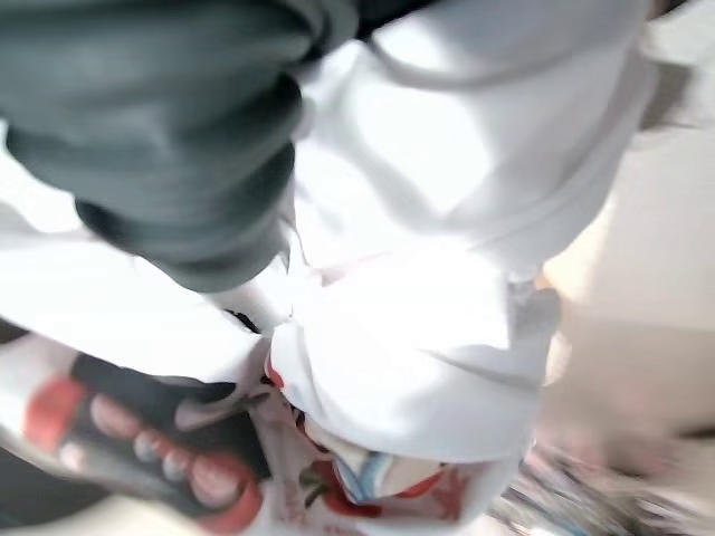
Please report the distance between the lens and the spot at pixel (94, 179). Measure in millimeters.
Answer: 75 mm.
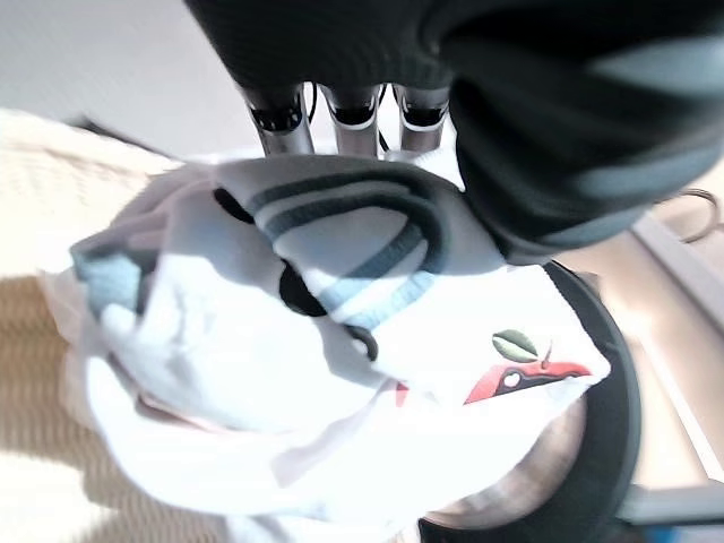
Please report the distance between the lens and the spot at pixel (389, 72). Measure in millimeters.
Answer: 85 mm.
